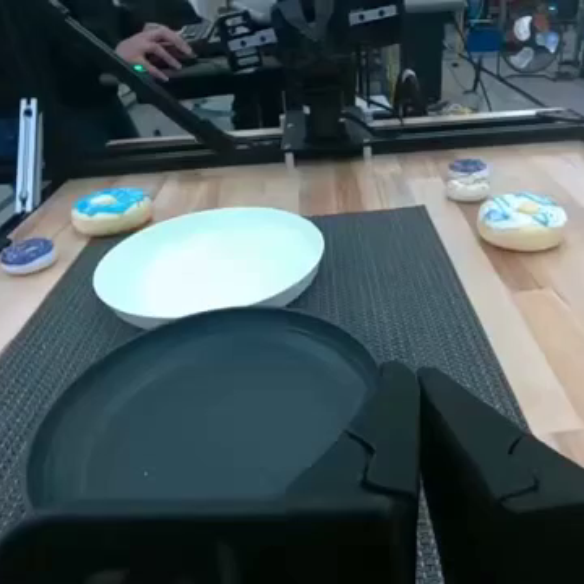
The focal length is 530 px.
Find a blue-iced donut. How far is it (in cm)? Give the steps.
Pixel: (109, 211)
Edge pixels: (72, 211), (150, 211)
Span in the image = 150 − 72 = 78 px
Actual span ≈ 7.9 cm
Depth = focal length × actual span ÷ span in the image = 530 × 7.9 ÷ 78 = 53.7 cm
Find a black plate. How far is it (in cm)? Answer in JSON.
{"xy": [206, 412], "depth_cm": 31.9}
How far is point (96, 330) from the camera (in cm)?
41.2
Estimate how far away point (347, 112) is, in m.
0.73
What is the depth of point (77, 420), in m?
0.31
